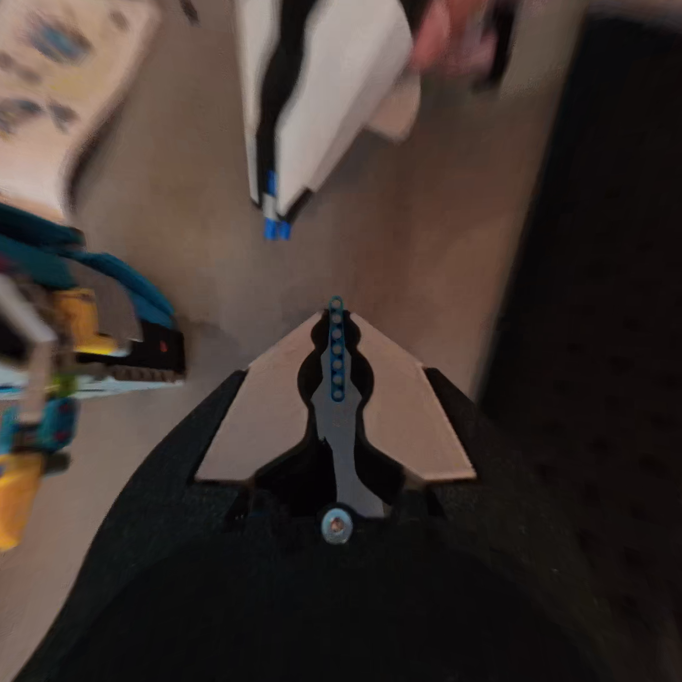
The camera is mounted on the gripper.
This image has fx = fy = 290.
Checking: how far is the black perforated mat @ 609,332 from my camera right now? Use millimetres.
The black perforated mat @ 609,332 sits about 152 mm away.
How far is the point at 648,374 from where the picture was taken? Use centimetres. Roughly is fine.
Close to 15 cm.
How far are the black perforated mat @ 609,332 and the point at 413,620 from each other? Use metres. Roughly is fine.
The distance is about 0.18 m.
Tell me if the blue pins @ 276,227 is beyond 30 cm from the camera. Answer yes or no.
no
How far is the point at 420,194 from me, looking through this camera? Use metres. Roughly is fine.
0.19 m from the camera.
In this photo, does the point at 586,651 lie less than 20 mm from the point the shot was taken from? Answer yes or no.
no
